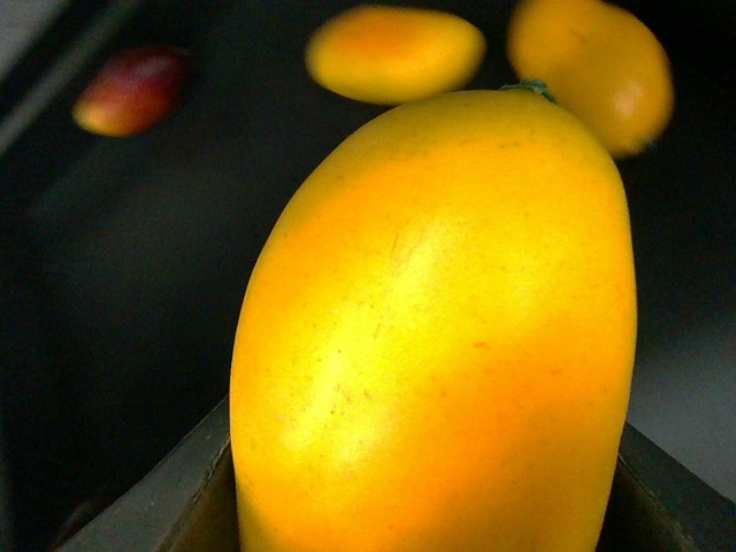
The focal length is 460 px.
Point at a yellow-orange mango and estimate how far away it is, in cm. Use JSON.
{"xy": [437, 332], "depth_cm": 5.8}
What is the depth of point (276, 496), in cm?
6.3
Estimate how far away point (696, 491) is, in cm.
6.6
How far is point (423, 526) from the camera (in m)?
0.057
